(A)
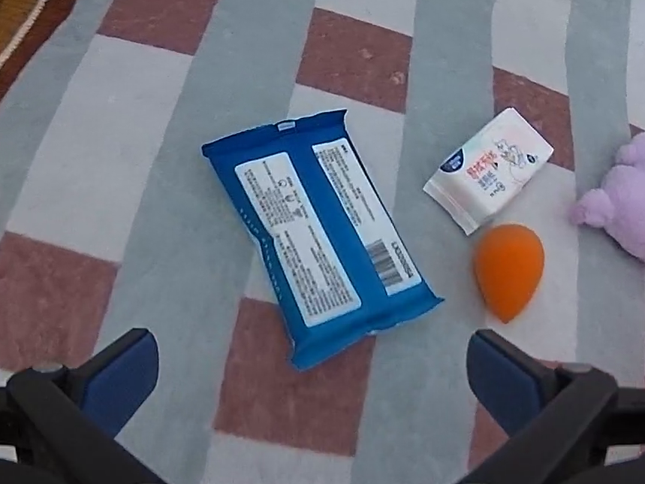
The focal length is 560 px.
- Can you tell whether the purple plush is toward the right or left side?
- right
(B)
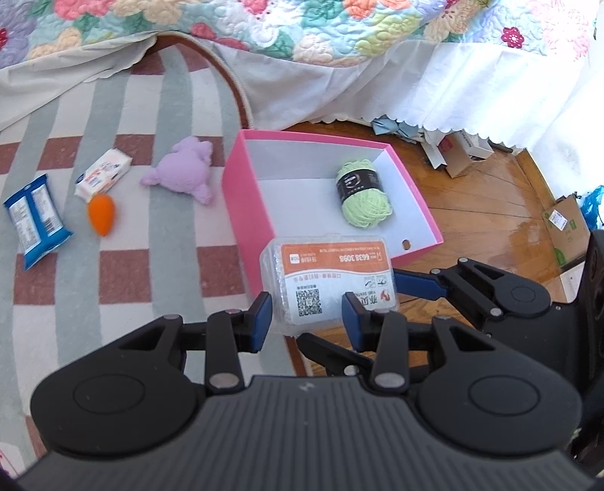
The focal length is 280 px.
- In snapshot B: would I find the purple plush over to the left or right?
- left
